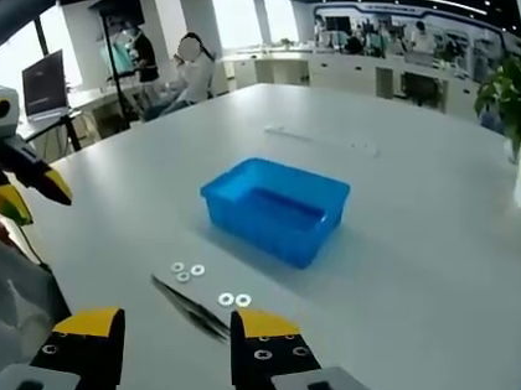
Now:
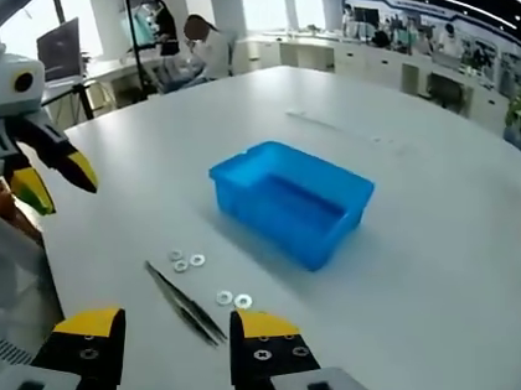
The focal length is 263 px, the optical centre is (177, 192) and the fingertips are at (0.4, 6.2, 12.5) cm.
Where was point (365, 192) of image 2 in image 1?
[342, 194]
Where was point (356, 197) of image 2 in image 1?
[334, 199]
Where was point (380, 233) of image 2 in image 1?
[362, 231]
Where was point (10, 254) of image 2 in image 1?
[20, 278]
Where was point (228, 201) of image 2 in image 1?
[220, 215]
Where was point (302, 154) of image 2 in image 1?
[282, 166]
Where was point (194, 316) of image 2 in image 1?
[203, 318]
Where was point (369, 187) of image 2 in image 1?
[345, 189]
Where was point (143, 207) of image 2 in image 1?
[141, 228]
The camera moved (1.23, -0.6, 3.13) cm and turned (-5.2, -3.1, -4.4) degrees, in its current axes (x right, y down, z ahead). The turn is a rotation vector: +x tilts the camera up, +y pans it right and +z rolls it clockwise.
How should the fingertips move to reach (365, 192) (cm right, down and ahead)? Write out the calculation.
Match in image 1: (342, 194)
Lens distortion: too large to triangulate
Depth by eye: about 24.1 cm
Right of the camera: about 21.1 cm
Down from the camera: about 0.0 cm
From the fingertips = (right, down, depth) - fingertips = (21.1, 0.0, 24.1) - (0.4, 6.2, 12.5) = (20.7, -6.2, 11.6) cm
Between the fingers? no
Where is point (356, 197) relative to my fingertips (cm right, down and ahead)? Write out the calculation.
Match in image 1: (334, 199)
Lens distortion: too large to triangulate
Depth by eye: about 25.5 cm
Right of the camera: about 20.9 cm
Down from the camera: about 0.5 cm
From the fingertips = (right, down, depth) - fingertips = (20.9, 0.5, 25.5) - (0.4, 6.2, 12.5) = (20.5, -5.7, 13.0) cm
Between the fingers? no
